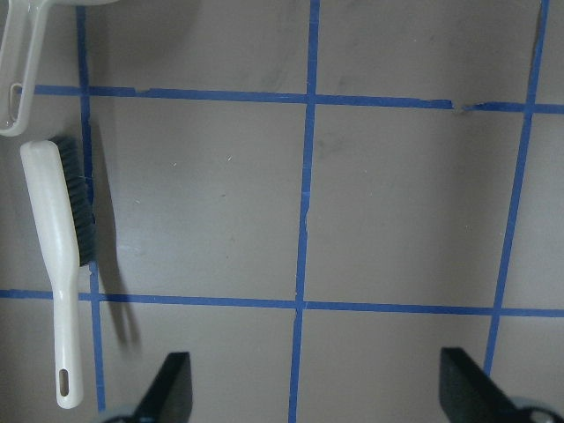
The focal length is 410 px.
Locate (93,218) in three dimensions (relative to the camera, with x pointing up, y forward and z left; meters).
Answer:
(-0.007, 0.468, 0.217)

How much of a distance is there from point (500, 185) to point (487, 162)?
0.031 metres

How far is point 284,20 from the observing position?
0.425 m

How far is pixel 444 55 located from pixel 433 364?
0.363 metres

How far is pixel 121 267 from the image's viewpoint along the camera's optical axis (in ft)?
1.581

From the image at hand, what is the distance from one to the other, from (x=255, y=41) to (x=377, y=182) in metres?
0.201

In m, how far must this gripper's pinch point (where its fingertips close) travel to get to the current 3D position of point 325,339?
0.356

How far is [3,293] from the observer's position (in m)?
0.490

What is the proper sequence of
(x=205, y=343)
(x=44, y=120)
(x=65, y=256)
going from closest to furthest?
(x=65, y=256), (x=44, y=120), (x=205, y=343)

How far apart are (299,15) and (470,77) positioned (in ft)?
0.632

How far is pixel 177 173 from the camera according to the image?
458 millimetres

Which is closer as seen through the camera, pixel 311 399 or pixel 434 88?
pixel 434 88

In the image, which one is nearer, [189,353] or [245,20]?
[245,20]

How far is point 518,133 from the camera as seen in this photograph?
0.448 meters

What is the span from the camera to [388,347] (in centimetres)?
50.3

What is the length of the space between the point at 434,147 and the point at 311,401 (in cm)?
34.4

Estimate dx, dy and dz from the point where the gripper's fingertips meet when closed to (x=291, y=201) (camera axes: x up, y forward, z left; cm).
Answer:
(7.1, 30.4, 0.3)

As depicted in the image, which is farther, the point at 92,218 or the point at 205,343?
the point at 205,343

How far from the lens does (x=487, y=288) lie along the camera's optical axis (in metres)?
0.487

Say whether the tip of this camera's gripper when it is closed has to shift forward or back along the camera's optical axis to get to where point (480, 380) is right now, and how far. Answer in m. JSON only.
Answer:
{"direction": "back", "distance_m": 0.040}

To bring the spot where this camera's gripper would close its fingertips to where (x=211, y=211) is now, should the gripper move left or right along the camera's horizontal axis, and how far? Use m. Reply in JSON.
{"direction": "left", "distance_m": 0.093}

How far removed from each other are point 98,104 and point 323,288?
327 mm

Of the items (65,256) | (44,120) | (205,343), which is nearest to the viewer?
(65,256)

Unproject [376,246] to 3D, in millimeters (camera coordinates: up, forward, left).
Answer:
(-39, 476, -109)

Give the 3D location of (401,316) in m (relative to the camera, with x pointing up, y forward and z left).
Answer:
(-0.125, 0.494, -0.143)

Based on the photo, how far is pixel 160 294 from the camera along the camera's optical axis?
0.489m

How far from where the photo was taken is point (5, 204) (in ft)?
1.530
